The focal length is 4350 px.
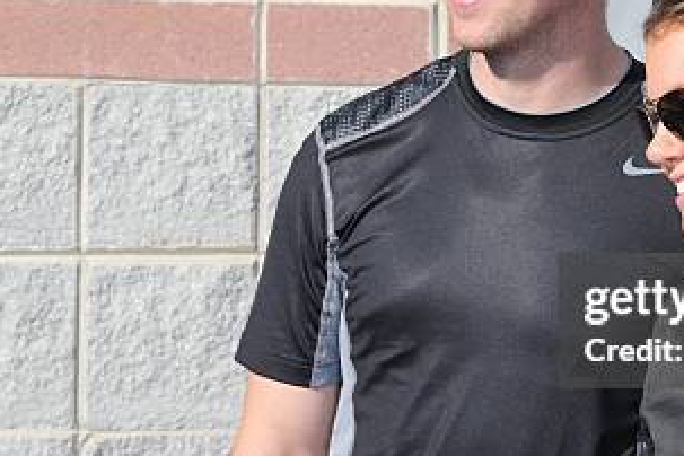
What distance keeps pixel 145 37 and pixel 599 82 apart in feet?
11.0

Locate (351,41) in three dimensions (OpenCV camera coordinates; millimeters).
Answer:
(22, -453, 10559)

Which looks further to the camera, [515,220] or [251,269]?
[251,269]

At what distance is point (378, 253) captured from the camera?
6994 millimetres

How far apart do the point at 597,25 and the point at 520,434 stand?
902mm

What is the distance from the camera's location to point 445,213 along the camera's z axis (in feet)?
23.0

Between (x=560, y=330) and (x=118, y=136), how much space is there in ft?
12.3

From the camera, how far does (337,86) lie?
34.6ft

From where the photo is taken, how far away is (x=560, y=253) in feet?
22.6

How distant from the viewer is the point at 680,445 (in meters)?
6.29

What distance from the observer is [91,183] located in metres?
10.4

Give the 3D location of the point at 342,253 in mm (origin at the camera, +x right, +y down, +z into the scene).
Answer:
(0, 42, 7104)

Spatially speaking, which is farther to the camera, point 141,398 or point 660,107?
point 141,398

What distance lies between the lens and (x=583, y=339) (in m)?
6.74

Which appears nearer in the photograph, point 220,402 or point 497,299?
point 497,299

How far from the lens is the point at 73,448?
10399 mm

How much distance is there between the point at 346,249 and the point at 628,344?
56 centimetres

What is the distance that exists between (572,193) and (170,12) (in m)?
3.62

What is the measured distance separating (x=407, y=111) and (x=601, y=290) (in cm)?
58

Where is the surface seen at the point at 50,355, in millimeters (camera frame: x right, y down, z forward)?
(-694, 304, 10382)

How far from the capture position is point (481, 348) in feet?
22.4
